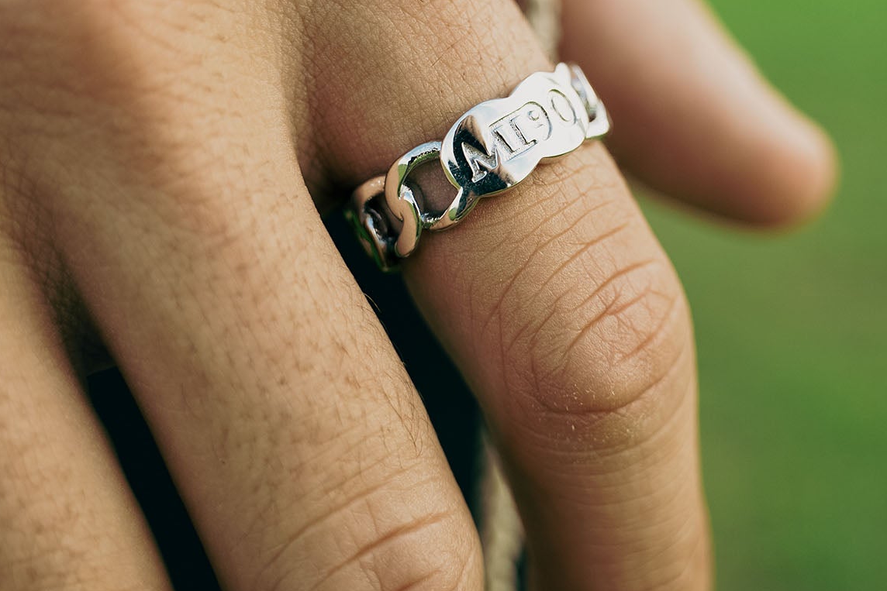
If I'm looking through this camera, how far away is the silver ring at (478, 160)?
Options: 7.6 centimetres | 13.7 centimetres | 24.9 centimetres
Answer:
13.7 centimetres
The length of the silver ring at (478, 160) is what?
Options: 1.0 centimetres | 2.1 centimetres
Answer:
2.1 centimetres
